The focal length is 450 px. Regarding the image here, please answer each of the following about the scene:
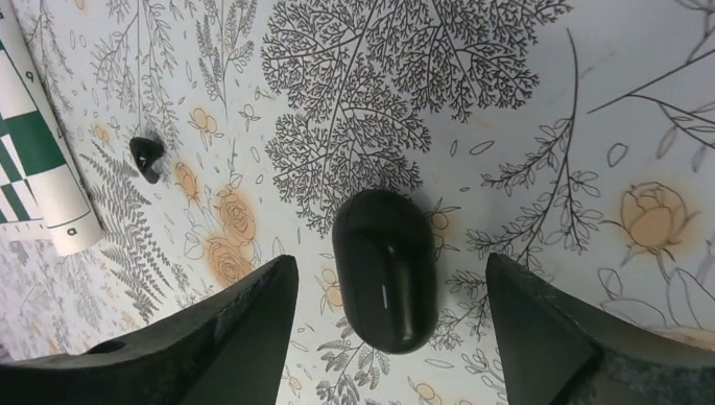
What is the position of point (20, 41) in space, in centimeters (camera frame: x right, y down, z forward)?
(-20.7, -9.9, 29.5)

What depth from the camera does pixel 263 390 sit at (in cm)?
11.5

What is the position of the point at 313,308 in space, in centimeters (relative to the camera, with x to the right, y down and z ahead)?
(-2.1, 5.3, 22.9)

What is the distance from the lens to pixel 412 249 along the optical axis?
0.151 m

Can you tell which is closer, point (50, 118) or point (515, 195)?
point (515, 195)

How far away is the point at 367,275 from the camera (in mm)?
162

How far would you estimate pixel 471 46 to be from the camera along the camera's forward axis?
0.425 feet

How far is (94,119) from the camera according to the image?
28.9cm

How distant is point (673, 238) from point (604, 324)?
51 mm

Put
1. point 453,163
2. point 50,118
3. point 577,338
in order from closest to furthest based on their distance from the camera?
point 577,338 < point 453,163 < point 50,118

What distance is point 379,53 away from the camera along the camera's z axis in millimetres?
149

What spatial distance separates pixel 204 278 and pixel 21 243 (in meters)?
0.336

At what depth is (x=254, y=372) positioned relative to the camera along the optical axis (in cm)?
10.8

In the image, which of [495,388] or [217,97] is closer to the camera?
[495,388]

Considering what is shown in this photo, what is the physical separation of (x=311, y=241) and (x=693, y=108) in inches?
6.01

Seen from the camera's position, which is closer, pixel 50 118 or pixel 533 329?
pixel 533 329

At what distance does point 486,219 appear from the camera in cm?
14.9

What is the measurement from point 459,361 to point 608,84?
0.121 meters

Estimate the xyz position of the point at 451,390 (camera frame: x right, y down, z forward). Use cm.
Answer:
(4.1, 8.2, 19.2)

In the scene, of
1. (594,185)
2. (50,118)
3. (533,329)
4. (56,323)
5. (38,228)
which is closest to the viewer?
(533,329)

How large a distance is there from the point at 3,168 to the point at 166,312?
0.224m

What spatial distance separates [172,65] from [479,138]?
0.509 ft

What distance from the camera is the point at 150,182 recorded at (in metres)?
0.266
